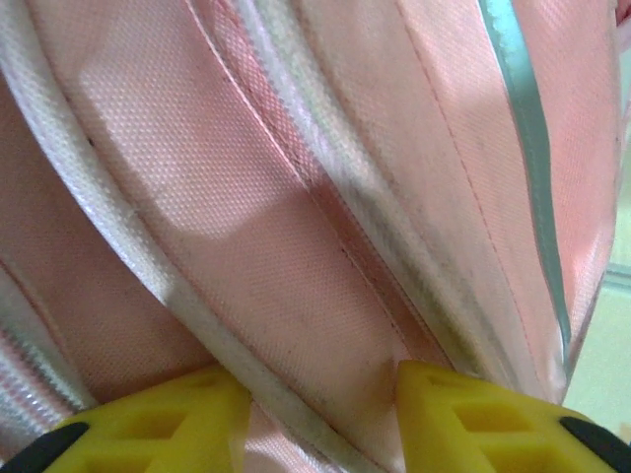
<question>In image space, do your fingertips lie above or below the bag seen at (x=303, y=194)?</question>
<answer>below</answer>
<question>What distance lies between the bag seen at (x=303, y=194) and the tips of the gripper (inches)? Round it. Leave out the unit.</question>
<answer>2</answer>
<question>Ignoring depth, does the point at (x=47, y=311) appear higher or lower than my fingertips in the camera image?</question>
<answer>higher</answer>
